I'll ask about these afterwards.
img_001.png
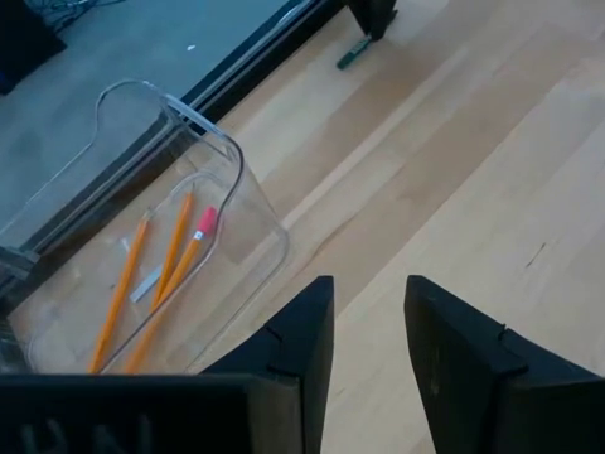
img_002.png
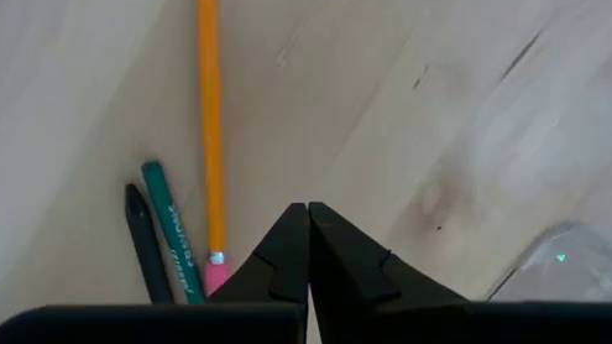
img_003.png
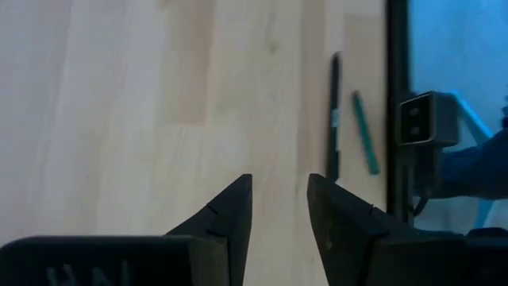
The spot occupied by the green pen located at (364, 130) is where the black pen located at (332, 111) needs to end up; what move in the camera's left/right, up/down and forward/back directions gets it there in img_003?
Right by 3.4 centimeters, down by 2.0 centimeters and forward by 0.1 centimeters
